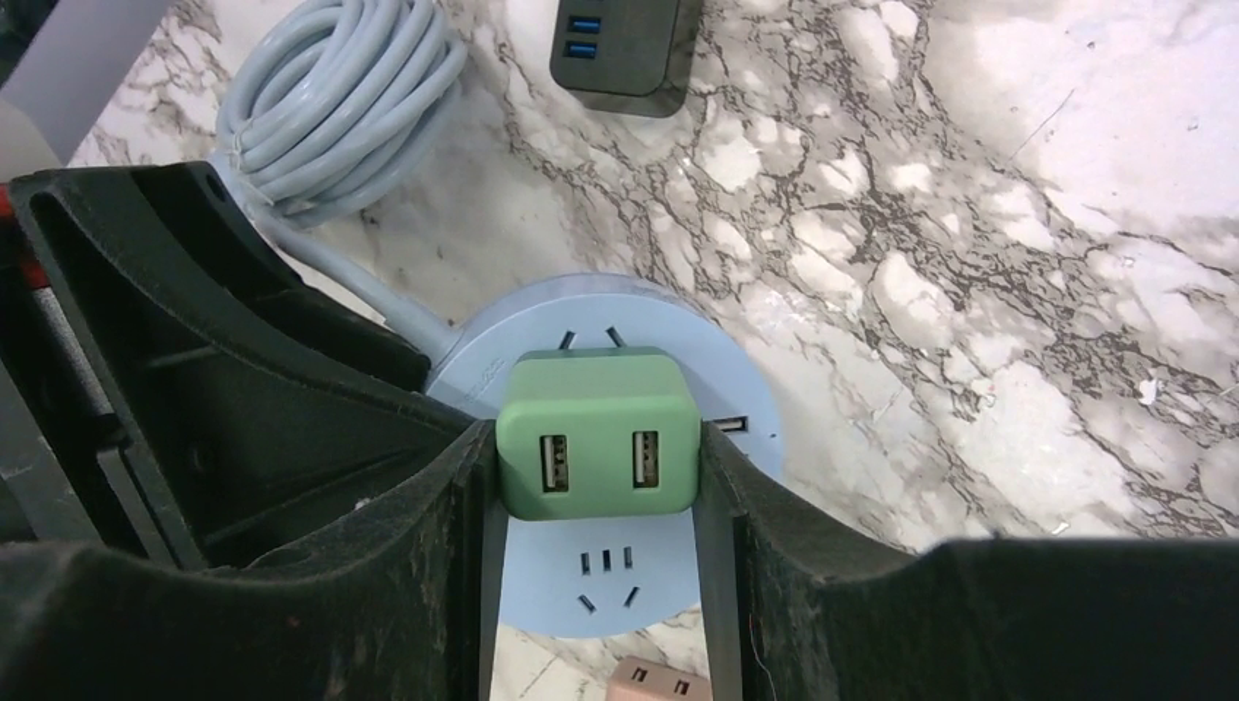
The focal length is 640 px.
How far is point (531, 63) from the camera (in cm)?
28.4
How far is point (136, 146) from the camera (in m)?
0.350
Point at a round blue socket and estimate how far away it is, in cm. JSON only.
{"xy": [599, 573], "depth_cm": 18.8}
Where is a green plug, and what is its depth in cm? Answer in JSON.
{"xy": [599, 416], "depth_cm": 12.2}
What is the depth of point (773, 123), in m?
0.255
